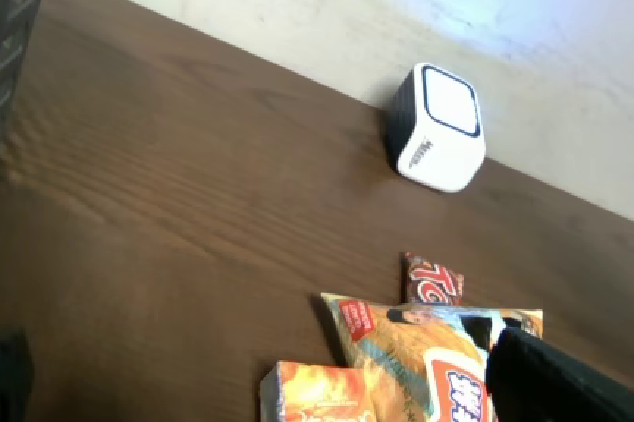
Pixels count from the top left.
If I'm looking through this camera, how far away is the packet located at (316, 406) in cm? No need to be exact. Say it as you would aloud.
Twenty-two centimetres.
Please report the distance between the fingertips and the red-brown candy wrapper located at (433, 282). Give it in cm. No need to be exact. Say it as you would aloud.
Thirty-one centimetres.
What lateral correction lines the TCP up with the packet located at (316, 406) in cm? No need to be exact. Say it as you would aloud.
Right three centimetres.
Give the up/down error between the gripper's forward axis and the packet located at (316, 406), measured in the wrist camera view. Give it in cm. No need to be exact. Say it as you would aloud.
Down twelve centimetres.
